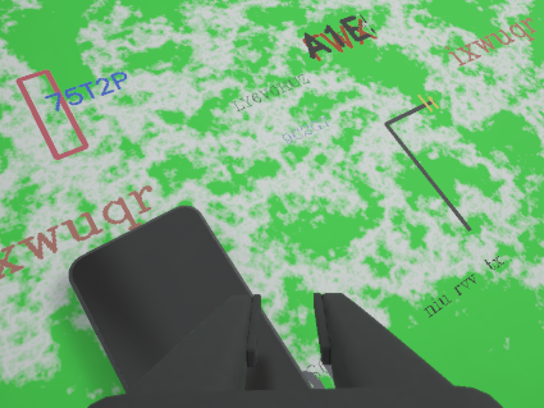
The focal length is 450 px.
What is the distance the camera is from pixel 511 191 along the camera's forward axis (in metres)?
0.276

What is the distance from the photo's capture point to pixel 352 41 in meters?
0.310

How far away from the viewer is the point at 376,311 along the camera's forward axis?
232mm

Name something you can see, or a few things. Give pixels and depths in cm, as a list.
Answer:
- phone (169,298): 21.2 cm

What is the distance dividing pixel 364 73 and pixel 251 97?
8.1cm

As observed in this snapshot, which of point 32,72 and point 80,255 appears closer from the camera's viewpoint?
point 80,255

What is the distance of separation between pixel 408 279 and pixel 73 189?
7.27 inches

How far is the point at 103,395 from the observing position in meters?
0.199

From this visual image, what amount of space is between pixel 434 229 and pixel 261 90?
5.32 inches

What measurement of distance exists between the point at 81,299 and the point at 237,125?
0.417 ft

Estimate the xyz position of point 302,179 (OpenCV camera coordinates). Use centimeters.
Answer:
(1.8, -1.4, 25.8)

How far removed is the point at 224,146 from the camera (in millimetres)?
260

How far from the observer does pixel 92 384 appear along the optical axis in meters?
0.201

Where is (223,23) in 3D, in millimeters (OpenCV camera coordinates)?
(-33, -122, 299)

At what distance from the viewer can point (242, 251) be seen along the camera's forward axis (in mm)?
235

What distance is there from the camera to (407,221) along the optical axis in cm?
25.7
